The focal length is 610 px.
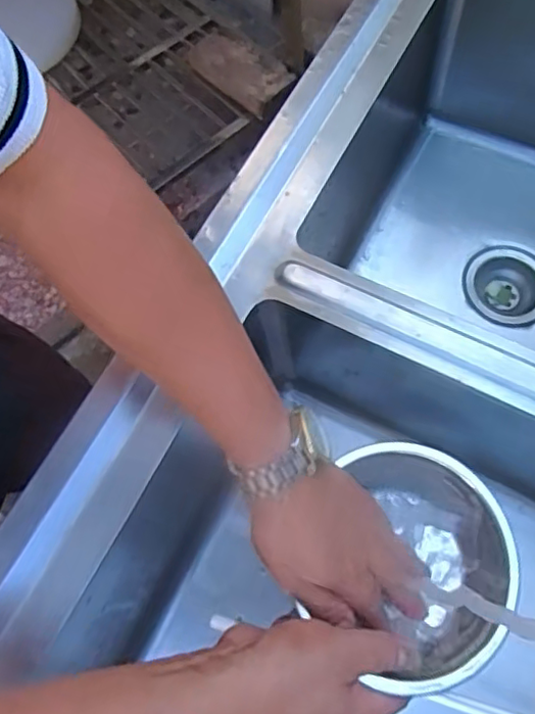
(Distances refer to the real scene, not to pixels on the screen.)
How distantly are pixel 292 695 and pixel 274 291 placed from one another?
27.7 centimetres

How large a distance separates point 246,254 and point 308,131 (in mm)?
136

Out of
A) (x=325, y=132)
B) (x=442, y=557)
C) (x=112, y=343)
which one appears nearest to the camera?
(x=112, y=343)

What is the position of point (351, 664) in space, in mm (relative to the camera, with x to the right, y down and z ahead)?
(53, 178, 384)

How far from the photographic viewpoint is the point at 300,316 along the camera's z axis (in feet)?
1.61

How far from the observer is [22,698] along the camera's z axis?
0.34 metres

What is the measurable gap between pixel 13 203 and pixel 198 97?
1.12m

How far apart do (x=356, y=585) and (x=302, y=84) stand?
1.441ft

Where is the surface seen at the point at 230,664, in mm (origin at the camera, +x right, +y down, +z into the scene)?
(-18, 168, 368)

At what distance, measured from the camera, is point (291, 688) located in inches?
14.38

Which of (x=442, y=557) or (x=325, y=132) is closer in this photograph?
(x=442, y=557)

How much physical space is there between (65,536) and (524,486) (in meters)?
0.44

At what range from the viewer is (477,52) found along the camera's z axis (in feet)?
2.42

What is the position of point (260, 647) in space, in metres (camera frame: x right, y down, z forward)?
(-0.001, 0.163, 0.376)

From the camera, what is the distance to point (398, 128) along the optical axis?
2.740ft

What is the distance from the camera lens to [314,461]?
378mm

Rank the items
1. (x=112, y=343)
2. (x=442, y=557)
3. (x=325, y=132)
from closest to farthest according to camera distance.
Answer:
1. (x=112, y=343)
2. (x=442, y=557)
3. (x=325, y=132)

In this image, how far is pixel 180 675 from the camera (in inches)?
14.30

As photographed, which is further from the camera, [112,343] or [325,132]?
[325,132]

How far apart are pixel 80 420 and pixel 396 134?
59.1cm

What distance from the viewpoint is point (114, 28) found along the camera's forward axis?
1.43 meters

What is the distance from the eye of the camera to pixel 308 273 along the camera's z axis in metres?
0.50
